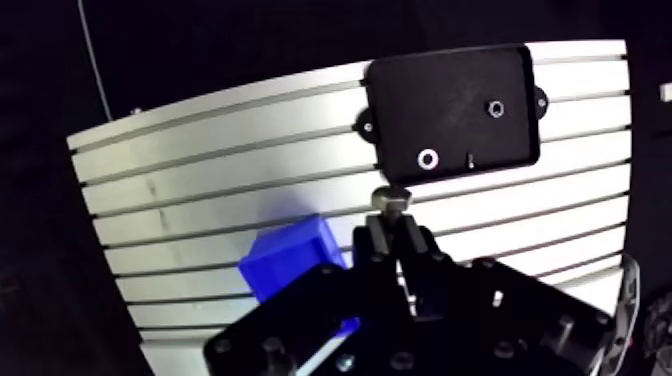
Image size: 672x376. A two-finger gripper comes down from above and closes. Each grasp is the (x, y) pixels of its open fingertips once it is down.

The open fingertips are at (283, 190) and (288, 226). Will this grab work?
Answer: No

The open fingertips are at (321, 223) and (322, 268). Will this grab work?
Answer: No

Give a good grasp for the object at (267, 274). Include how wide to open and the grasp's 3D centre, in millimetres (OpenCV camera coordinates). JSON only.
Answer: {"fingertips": [[298, 207], [302, 254]], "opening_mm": 58, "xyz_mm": [-24, 44, 434]}

